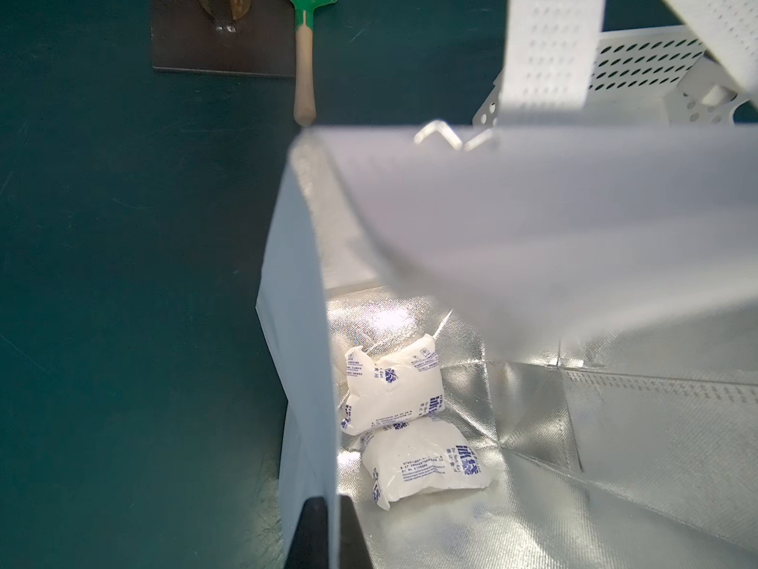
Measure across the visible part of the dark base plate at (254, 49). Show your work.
Physical size: about 13.6 cm
Opposite edges: (151, 38), (293, 38)
Apparent size = 293 - 151 = 142 px
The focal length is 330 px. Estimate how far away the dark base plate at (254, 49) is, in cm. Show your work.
Depth = focal length * physical size / apparent size = 330 * 13.6 / 142 = 31.6 cm
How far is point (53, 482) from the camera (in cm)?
27.5
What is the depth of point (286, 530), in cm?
28.9
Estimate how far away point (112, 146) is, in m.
0.303
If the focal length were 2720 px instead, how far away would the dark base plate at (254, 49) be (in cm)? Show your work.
Depth = focal length * physical size / apparent size = 2720 * 13.6 / 142 = 260.5 cm
